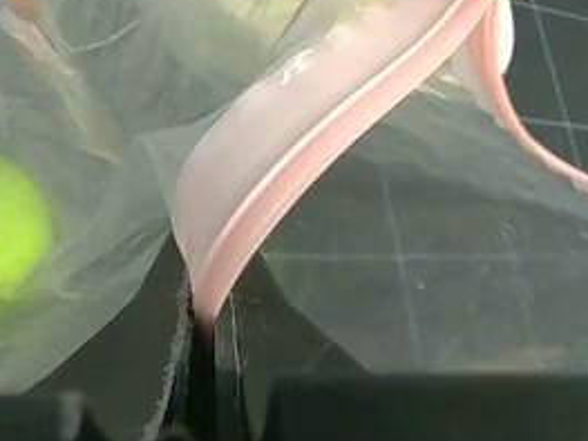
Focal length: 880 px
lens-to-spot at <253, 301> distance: 0.112 m.
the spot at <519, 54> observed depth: 0.707 m.
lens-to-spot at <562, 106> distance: 0.717 m.
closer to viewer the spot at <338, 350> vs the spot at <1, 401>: The spot at <1, 401>.
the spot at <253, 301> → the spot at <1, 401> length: 0.078 m.
